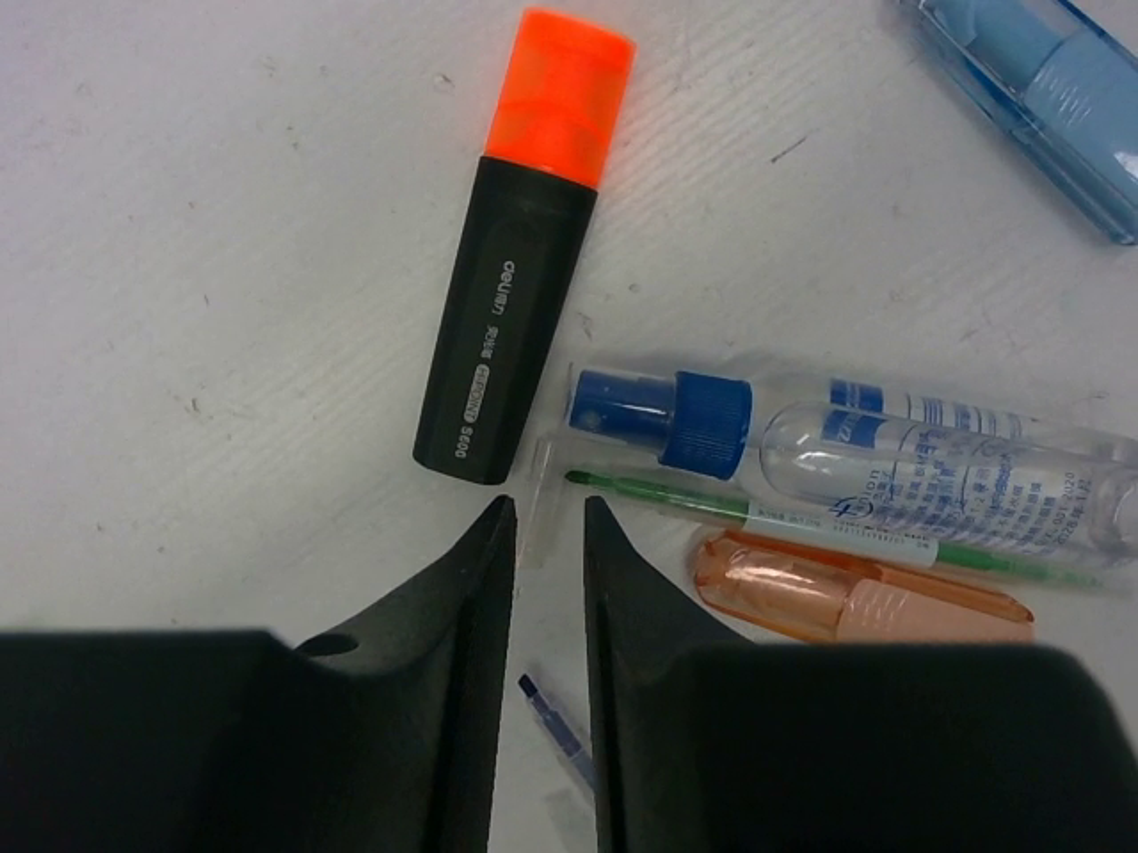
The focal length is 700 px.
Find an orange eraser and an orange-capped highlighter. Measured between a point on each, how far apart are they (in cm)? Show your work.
Orange eraser: at (854, 587), depth: about 16.9 cm
Orange-capped highlighter: at (516, 285), depth: about 15.4 cm
Difference in the image plane: about 10.8 cm
Depth difference = 16.9 - 15.4 = 1.5 cm
Distance = sqrt(difference in the image plane^2 + depth difference^2) = sqrt(10.8^2 + 1.5^2) = 10.9 cm
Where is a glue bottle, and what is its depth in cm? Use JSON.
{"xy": [889, 454], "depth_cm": 14.5}
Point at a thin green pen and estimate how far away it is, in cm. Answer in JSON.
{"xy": [765, 516], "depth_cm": 17.2}
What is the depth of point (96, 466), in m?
0.18
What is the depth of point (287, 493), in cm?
17.9
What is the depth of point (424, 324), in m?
0.17
